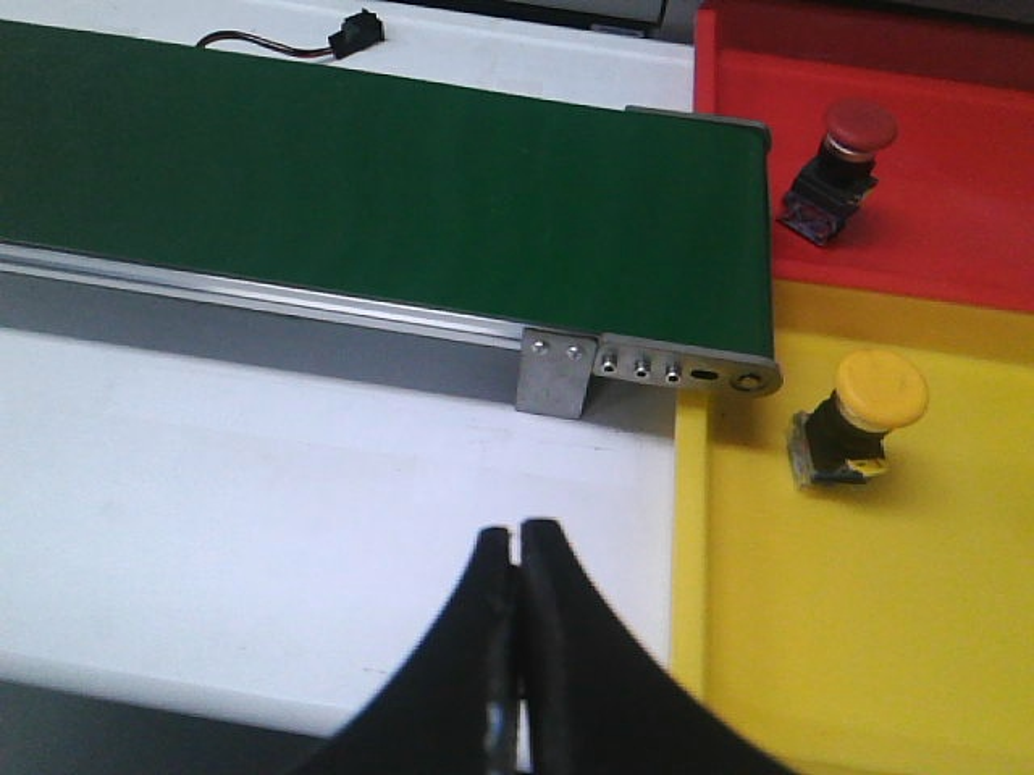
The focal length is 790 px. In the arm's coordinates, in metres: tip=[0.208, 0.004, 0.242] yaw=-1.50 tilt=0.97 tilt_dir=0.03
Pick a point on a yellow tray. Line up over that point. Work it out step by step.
Yellow tray: at (873, 614)
Spot straight below the gripper: below the image
Offset right in the image ≈ 0.166 m
Offset up in the image ≈ 0.072 m
Image right, in the arm's axes = (cos(yaw), sin(yaw)) = (cos(-1.50), sin(-1.50)) = (0.071, -0.997)
Image up, in the arm's axes = (-sin(yaw), cos(yaw)) = (0.997, 0.071)
Move = offset right × image right + offset up × image up = 0.166 × (0.071, -0.997) + 0.072 × (0.997, 0.071) = (0.084, -0.160) m
Target = tip + move = (0.208, 0.004) + (0.084, -0.160) = (0.292, -0.156) m
Distance to move = √(0.084² + (-0.160)²) = 0.181 m
Lined up before the move (within 0.02 m)? 0.181 ≥ 0.02, so no
